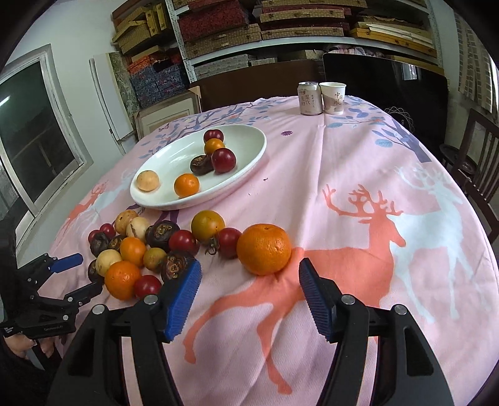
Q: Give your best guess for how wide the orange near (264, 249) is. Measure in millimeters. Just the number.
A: 46
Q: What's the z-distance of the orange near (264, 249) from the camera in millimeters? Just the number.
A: 151
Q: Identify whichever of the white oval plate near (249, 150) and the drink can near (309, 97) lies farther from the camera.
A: drink can
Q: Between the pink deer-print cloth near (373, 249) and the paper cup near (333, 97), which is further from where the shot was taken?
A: paper cup
